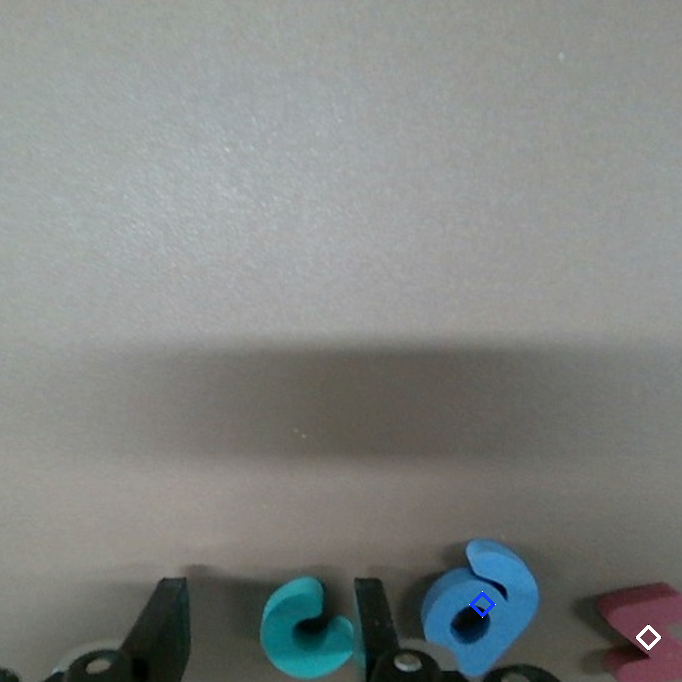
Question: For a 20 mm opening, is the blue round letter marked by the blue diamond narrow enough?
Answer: No.

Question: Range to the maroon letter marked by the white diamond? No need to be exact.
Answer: 159 mm.

